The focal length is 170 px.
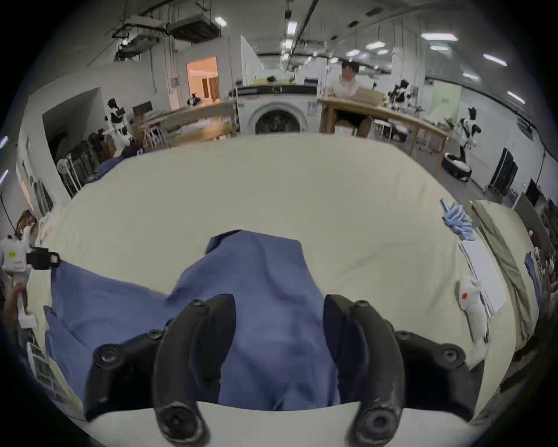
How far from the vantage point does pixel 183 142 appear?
1.276 meters

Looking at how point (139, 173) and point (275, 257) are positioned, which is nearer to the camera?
point (275, 257)

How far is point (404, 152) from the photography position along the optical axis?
2.416 meters

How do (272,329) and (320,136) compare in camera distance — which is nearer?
(272,329)

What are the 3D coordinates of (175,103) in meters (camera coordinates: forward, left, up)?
(3.923, 3.541, 4.096)

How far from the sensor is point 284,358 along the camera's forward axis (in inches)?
5.54

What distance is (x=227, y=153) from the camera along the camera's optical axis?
576 millimetres

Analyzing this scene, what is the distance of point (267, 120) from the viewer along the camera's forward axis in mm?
1096

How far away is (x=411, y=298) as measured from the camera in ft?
0.594

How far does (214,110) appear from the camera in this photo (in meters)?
1.078

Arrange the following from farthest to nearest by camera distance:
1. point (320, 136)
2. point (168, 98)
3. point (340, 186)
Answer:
point (168, 98) > point (320, 136) > point (340, 186)

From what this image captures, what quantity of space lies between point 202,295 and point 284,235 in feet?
0.525

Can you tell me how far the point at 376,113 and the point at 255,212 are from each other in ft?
4.481

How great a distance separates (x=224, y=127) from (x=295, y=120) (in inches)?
33.69

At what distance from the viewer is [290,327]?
0.164 m

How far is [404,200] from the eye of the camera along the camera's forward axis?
1.164ft

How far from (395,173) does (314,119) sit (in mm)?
874

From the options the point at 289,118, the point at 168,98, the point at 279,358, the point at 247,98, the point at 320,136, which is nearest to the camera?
the point at 279,358

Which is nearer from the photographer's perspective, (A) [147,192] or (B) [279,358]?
(B) [279,358]

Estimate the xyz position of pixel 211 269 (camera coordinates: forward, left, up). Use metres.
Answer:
(0.214, 0.095, -0.064)

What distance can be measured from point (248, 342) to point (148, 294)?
0.565 ft

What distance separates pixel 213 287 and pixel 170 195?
1.038 ft

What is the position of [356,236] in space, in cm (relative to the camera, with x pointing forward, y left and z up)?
(27.1, -13.6, -2.3)
